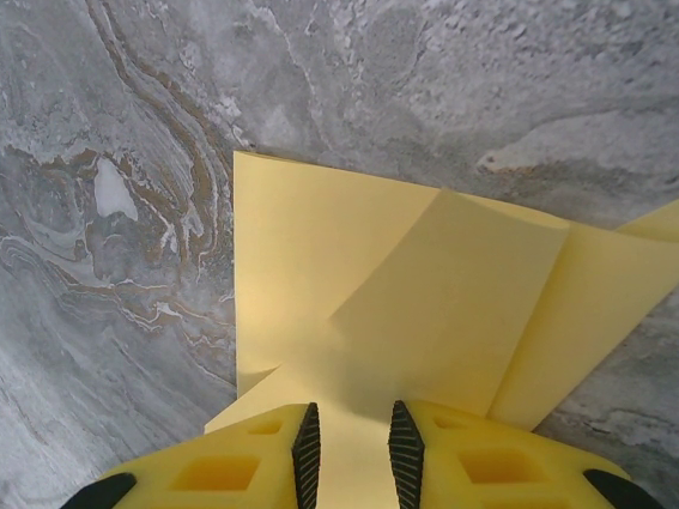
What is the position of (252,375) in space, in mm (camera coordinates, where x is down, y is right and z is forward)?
(30, -22, 118)

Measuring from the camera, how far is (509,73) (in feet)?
0.214

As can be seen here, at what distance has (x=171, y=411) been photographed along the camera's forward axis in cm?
14.9

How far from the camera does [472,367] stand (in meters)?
0.079

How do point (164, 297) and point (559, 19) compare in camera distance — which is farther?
point (164, 297)

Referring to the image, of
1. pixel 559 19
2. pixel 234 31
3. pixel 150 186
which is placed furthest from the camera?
pixel 150 186

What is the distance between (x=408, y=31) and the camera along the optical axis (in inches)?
2.85

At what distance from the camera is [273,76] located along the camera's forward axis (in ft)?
0.297

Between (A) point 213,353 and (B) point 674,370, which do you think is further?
(A) point 213,353

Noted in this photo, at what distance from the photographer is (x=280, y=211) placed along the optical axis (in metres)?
0.097

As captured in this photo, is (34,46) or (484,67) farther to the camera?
(34,46)

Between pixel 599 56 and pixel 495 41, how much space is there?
0.046ft

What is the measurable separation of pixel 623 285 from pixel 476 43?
0.040 m

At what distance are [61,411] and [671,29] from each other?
0.794 ft

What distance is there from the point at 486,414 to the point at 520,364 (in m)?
0.012

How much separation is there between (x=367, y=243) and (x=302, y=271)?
0.71 inches

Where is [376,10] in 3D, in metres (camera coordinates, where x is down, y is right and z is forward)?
(-0.040, 0.006, 0.075)

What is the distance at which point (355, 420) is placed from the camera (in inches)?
3.92

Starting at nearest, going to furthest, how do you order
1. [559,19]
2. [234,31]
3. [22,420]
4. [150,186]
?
[559,19], [234,31], [150,186], [22,420]

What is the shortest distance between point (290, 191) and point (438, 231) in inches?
1.28

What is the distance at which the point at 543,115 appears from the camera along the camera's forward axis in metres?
0.064

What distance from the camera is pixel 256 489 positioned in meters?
0.061

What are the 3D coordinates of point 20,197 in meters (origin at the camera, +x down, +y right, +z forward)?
(-0.021, -0.118, 0.175)
